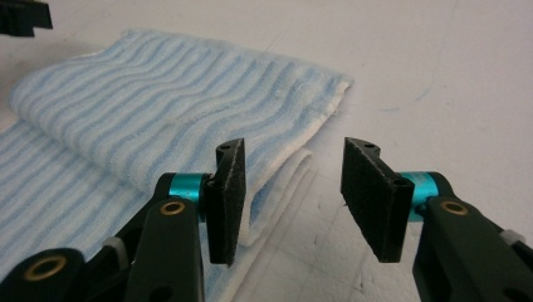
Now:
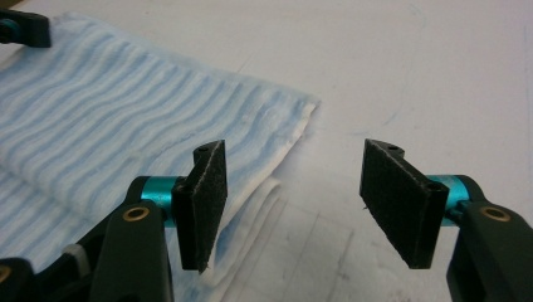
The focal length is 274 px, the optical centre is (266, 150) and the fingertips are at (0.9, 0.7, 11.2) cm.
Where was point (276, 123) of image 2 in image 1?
[310, 97]
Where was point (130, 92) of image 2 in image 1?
[167, 73]
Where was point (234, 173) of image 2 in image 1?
[269, 140]
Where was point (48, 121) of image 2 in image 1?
[89, 90]
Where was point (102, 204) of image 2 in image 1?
[140, 165]
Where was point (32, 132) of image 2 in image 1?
[75, 100]
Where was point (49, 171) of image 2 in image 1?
[90, 134]
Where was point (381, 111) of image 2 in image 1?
[412, 88]
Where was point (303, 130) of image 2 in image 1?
[337, 105]
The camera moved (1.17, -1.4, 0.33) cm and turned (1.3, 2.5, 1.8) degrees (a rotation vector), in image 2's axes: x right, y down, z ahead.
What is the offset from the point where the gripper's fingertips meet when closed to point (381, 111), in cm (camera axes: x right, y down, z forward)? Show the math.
Same point in image 1: (412, 88)
Lens distortion: small
Without the rotation = (412, 88) rotated by (-1.3, -2.5, -1.8) degrees = (394, 92)
Disparity in y = 92 - 111 = -19 px
Pixels from centre = 92 - 150 = -58 px
Depth = (focal length × move down - pixels from centre × move ahead) / disparity = (274 × (-1.4) - (-58) × 0.33) / (-19) = (-383.6 - (-19.14)) / (-19) = -364.46 / (-19) = 19.2 cm
Right of the camera = (x - centre x) × depth / focal length = (381 - 266) × 19.2 / 274 = 8.1 cm
Down from the camera = (y - centre y) × depth / focal length = (111 - 150) × 19.2 / 274 = -2.7 cm
Offset = (right, down, depth) - fingertips = (8.1, -2.7, 19.2) - (0.9, 0.7, 11.2) = (7.2, -3.4, 8.0) cm
If I closed now, would that point be between the fingertips? no
